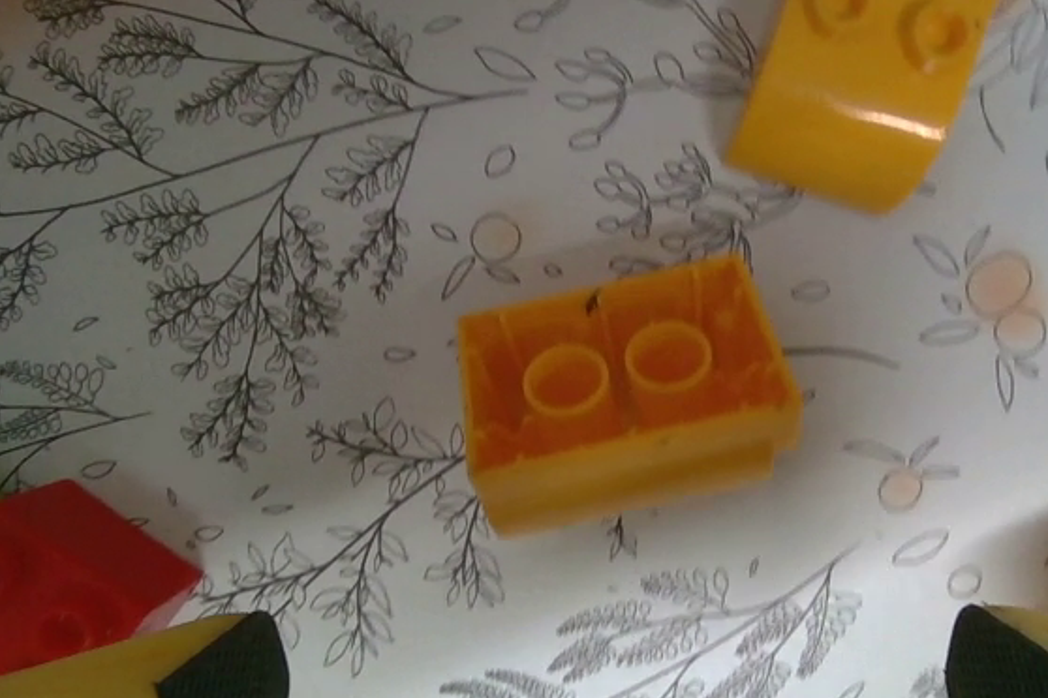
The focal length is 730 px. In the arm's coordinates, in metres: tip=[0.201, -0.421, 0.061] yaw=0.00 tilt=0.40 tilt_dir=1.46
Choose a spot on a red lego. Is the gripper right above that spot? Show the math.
Red lego: pixel (81, 582)
Going straight down, the gripper lands at: (601, 543)
Gap right in the image ≈ -0.086 m
Gap up in the image ≈ 0.001 m
Image right, in the arm's axes = (cos(yaw), sin(yaw)) = (cos(0.00), sin(0.00)) = (1.000, 0.000)
Image up, in the arm's axes = (-sin(yaw), cos(yaw)) = (0.000, 1.000)
Move = gap right × image right + gap up × image up = -0.086 × (1.000, 0.000) + 0.001 × (0.000, 1.000) = (-0.086, 0.001) m
Goal = tip + move = (0.201, -0.421) + (-0.086, 0.001) = (0.115, -0.420) m
Distance to move = √((-0.086)² + 0.001²) = 0.086 m
Lined up (within 0.02 m)? 0.086 ≥ 0.02, so no
